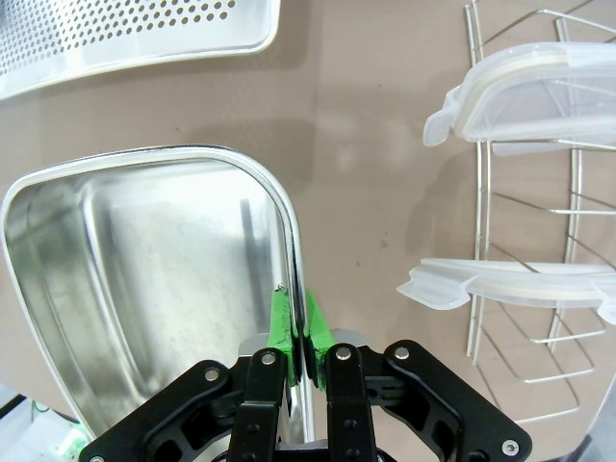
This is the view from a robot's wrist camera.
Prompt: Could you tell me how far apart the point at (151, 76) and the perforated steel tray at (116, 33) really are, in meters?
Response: 0.057

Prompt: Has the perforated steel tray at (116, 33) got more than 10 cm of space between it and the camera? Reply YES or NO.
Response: YES

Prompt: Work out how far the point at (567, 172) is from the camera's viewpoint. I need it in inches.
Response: 8.9

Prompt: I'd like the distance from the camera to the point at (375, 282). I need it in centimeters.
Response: 27.2

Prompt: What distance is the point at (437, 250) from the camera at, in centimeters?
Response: 25.9

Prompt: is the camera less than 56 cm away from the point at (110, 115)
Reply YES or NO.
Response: YES

